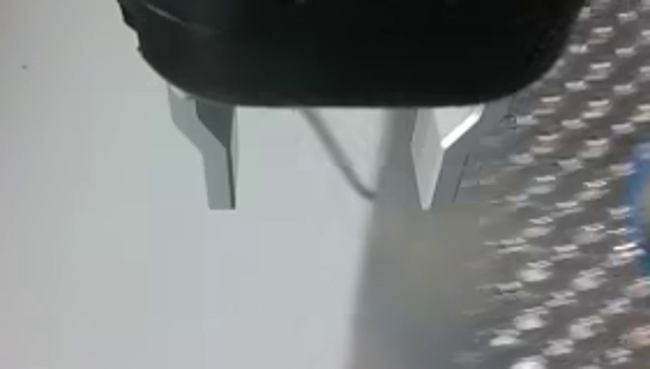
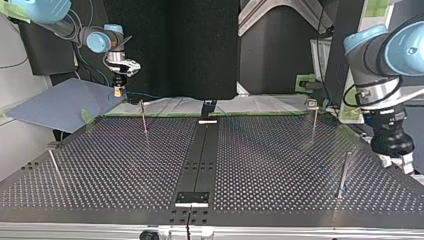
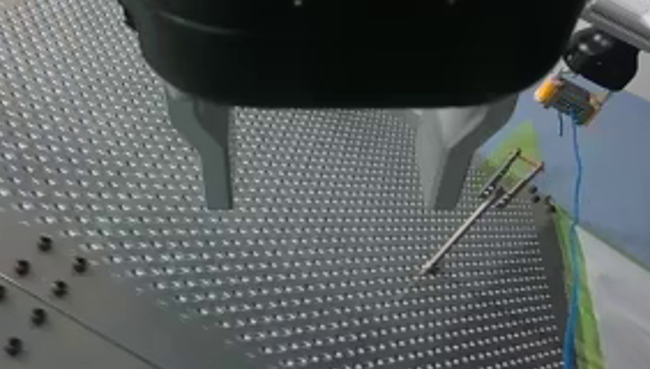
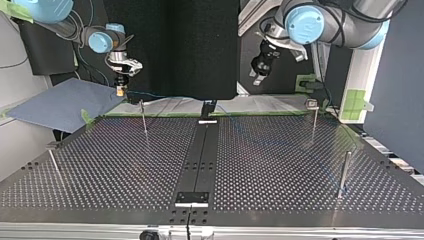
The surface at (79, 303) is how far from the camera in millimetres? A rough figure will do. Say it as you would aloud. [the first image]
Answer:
three hundred forty-four millimetres
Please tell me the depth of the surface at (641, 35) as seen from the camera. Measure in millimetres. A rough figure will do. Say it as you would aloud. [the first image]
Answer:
three hundred thirty-four millimetres
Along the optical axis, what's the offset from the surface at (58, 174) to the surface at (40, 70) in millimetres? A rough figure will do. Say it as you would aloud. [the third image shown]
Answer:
ninety-three millimetres
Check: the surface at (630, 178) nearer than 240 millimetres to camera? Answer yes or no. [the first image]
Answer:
no
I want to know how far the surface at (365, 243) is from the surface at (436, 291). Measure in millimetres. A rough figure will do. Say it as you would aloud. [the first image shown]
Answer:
thirty-nine millimetres
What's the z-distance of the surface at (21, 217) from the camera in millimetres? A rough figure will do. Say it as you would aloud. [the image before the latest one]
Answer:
five hundred twelve millimetres
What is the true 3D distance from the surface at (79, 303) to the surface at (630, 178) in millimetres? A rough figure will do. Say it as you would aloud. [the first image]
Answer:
two hundred sixty-one millimetres
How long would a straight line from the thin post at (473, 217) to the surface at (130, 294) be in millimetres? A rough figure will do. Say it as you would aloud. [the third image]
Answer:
three hundred eighty-four millimetres
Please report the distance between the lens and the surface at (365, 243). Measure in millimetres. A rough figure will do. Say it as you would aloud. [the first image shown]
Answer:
three hundred twenty-three millimetres
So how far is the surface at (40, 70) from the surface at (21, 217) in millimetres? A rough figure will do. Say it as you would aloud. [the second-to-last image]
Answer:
two hundred ten millimetres
